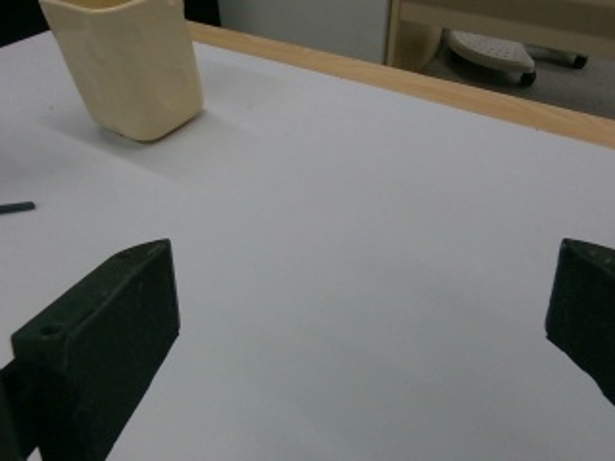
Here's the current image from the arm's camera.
From where the picture was taken, the point at <279, 64> is about 47.0 centimeters away.
Between the point at <492, 371> and the point at <279, 64>, the distance is 39.0 centimeters.
Of the two, the point at <343, 177> and the point at <492, 371>, the farther is the point at <343, 177>.
The point at <187, 158> lies at roughly 34.6 centimeters from the camera.
The distance from the camera to the point at <408, 196> comes out to 30.2 centimeters.
The depth of the point at <462, 160> is 33.1 centimeters.
Between the point at <118, 139> and the point at <187, 158>, the distance is 7.3 centimeters.
The depth of the point at <118, 139> is 36.9 centimeters.
